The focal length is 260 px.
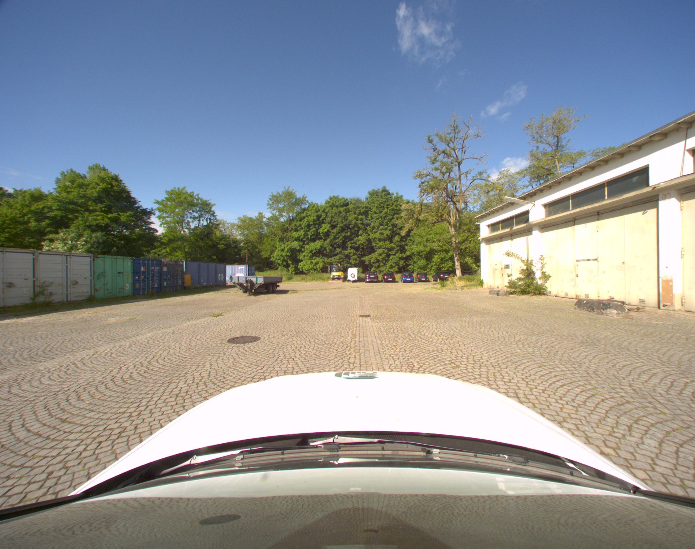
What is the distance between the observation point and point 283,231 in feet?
179

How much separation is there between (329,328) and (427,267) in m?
41.9

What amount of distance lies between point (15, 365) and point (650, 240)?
16.9m

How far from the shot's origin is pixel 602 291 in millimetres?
10538

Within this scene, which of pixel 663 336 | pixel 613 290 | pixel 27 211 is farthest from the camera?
pixel 27 211

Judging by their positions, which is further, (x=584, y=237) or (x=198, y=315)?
(x=584, y=237)

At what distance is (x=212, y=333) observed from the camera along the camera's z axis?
22.7ft

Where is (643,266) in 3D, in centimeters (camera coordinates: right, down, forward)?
(1005, -24, 899)

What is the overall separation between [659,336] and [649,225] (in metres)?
5.73

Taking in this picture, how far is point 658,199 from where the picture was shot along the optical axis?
837cm

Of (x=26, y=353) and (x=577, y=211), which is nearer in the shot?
(x=26, y=353)

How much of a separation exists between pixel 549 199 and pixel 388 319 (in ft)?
36.1

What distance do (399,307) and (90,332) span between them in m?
10.4

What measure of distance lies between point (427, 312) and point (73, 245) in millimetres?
37232

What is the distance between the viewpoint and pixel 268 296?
18619mm

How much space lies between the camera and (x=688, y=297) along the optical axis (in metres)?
7.77

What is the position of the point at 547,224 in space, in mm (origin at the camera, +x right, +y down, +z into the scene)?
(10165, -2502, 13545)

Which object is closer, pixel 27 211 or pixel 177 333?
pixel 177 333

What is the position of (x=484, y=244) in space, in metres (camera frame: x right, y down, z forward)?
(10.19, -2.17, 20.01)

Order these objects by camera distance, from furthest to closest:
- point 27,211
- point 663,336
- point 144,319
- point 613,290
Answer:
point 27,211 → point 613,290 → point 144,319 → point 663,336

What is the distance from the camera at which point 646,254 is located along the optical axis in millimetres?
8893

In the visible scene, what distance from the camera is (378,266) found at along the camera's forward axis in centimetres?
5975

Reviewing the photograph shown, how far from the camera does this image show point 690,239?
25.3ft
